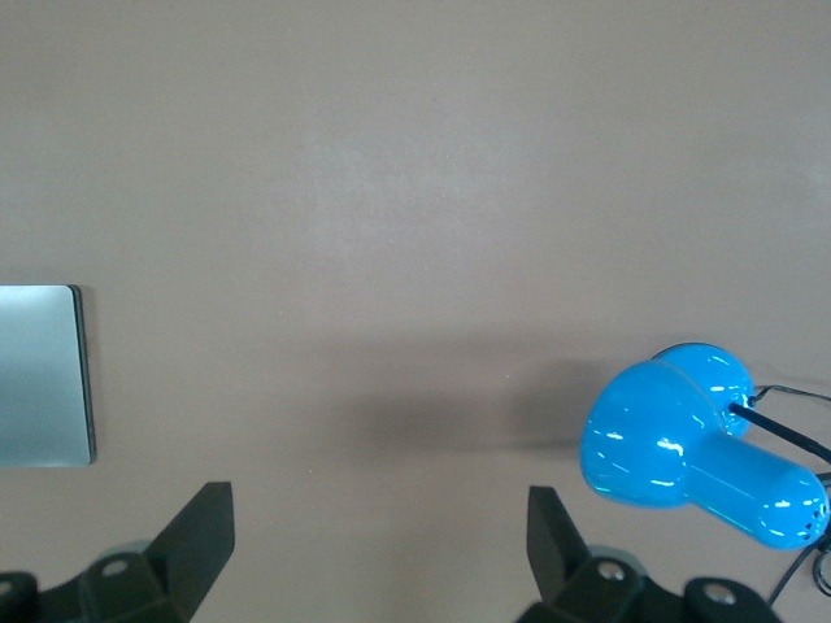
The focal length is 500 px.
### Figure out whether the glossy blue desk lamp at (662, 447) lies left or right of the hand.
right

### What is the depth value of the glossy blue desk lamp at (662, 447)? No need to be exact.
34 cm

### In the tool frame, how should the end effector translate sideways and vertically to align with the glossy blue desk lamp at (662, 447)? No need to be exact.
right 18 cm; down 5 cm

